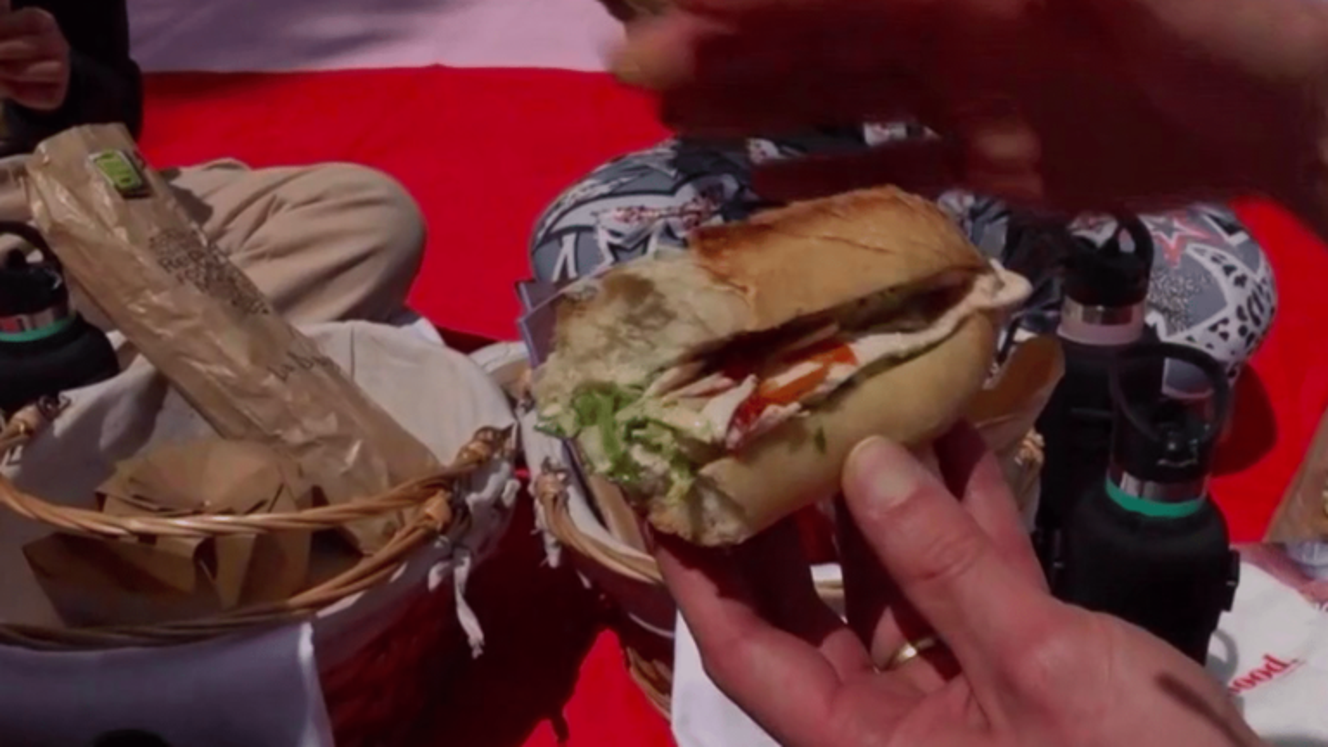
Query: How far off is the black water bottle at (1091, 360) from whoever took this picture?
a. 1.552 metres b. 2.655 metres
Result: a
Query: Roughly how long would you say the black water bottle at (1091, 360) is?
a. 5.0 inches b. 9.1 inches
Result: b
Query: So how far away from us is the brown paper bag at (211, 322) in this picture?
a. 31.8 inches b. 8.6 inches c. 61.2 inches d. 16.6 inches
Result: c
